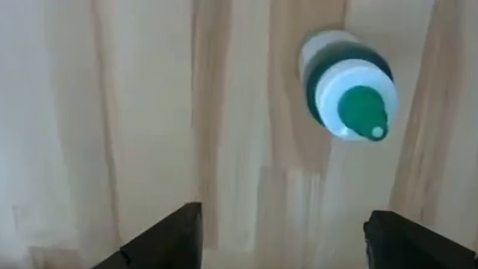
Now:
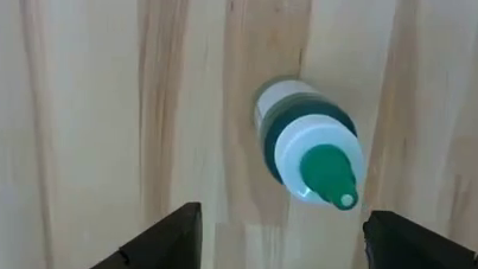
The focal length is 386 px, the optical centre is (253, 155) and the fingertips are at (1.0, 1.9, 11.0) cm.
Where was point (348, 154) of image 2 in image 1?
[381, 94]
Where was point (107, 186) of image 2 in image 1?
[163, 130]
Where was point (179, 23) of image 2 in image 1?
out of view
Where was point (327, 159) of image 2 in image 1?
[362, 98]
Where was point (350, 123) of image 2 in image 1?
[386, 67]
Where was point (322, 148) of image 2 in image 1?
[358, 89]
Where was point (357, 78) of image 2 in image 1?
[400, 27]
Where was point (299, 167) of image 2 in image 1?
[337, 108]
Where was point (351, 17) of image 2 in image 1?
out of view
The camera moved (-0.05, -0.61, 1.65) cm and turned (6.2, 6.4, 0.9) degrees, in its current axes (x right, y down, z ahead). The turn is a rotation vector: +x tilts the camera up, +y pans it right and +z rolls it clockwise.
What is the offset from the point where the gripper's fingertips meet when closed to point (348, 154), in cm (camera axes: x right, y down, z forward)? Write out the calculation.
In image 1: (381, 94)
Lens distortion: small
Corrected for the turn = (381, 94) rotated by (-6.2, -6.4, -0.9) degrees = (333, 136)
Parallax in y = 136 − 154 = -18 px
Pixels from centre = 136 − 155 = -19 px
Depth = (focal length × move down − pixels from centre × move ahead) / parallax = (386 × (-0.61) − (-19) × 1.65) / (-18) = (-235.46 − (-31.35)) / (-18) = -204.11 / (-18) = 11.3 cm
Right of the camera = (x − centre x) × depth / focal length = (348 − 253) × 11.3 / 386 = 2.8 cm
Down from the camera = (y − centre y) × depth / focal length = (154 − 155) × 11.3 / 386 = 0.0 cm
Offset = (right, down, depth) − fingertips = (2.8, 0.0, 11.3) − (1.0, 1.9, 11.0) = (1.8, -1.9, 0.3) cm
Between the fingers? maybe
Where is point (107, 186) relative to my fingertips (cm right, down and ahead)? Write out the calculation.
In image 1: (163, 130)
Lens distortion: small
Corrected for the turn = (163, 130) rotated by (-6.2, -6.4, -0.9) degrees = (116, 174)
Parallax in y = 174 − 186 = -12 px
Pixels from centre = 174 − 155 = 19 px
Depth = (focal length × move down − pixels from centre × move ahead) / parallax = (386 × (-0.61) − 19 × 1.65) / (-12) = (-235.46 − 31.35) / (-12) = -266.81 / (-12) = 22.2 cm
Right of the camera = (x − centre x) × depth / focal length = (107 − 253) × 22.2 / 386 = -8.4 cm
Down from the camera = (y − centre y) × depth / focal length = (186 − 155) × 22.2 / 386 = 1.8 cm
Offset = (right, down, depth) − fingertips = (-8.4, 1.8, 22.2) − (1.0, 1.9, 11.0) = (-9.4, -0.1, 11.2) cm
Between the fingers? no
